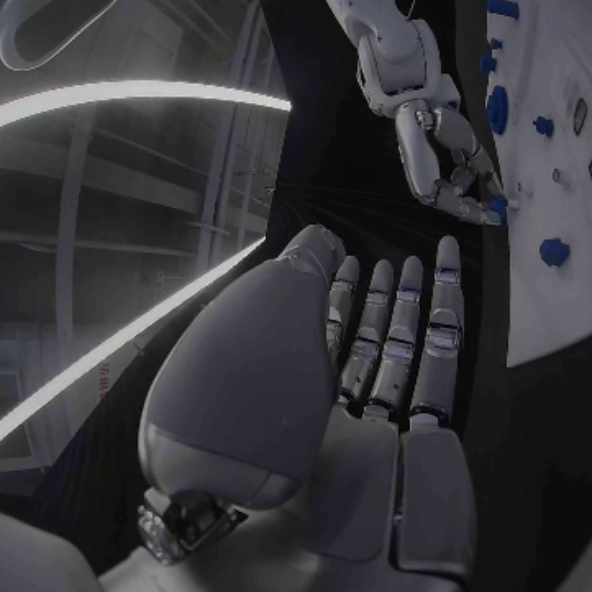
| the point at <217, 125> distance from viewpoint | 2.26 m. |
| further back: the point at <84, 202> or the point at <256, 136> | The point at <256, 136>. |
| the point at <317, 202> or the point at <125, 218> nearer camera | The point at <317, 202>. |
| range to the point at <302, 18> | 0.89 m. |
| the point at <356, 140> z distance from camera | 1.16 m. |
| the point at <217, 125> distance from the point at <302, 18> | 1.72 m. |
